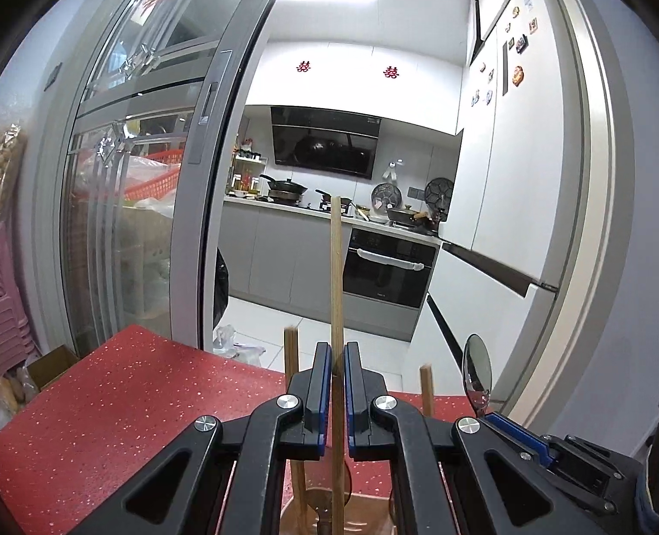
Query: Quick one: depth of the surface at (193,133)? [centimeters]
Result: 36.7 cm
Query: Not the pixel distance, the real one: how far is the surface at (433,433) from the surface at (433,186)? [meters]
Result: 2.306 m
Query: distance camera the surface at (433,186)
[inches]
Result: 81.6 in
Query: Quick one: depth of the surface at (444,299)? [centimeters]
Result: 100.4 cm
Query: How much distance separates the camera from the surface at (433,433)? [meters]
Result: 0.064 m
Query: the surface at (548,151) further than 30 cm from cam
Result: yes
